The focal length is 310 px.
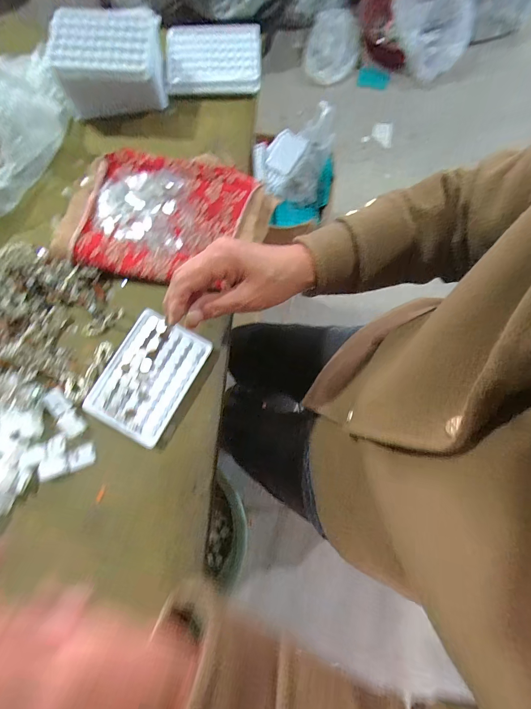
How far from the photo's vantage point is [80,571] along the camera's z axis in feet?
0.998

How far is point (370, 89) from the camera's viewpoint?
51.98 inches

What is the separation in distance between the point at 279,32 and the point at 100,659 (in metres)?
2.018

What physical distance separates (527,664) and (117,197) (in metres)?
0.522

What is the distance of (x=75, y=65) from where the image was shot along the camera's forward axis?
0.359m

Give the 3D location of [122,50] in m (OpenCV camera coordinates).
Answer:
(-0.172, -0.363, 0.369)

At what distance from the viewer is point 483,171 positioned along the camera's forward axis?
0.900ft

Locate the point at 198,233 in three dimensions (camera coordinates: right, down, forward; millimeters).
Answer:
(-83, -150, 383)

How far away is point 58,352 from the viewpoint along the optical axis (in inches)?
13.89

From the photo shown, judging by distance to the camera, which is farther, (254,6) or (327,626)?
(254,6)

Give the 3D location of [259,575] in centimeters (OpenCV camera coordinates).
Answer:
(-1.6, 62.8, 87.9)

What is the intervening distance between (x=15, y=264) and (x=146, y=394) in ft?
0.717

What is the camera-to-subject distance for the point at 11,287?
35.7 centimetres

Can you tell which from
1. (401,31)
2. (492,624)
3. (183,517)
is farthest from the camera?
(401,31)

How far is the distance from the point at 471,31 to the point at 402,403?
1683mm

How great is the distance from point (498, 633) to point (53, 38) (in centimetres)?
67.5

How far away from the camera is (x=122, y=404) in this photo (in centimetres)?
34.0

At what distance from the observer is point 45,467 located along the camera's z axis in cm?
33.2

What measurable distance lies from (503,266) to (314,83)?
5.057 feet

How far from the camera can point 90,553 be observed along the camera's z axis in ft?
1.026

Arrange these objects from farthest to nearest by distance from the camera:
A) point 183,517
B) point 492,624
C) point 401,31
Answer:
point 401,31, point 183,517, point 492,624

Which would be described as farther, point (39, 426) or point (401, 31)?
point (401, 31)

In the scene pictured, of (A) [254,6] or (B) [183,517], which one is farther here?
(A) [254,6]
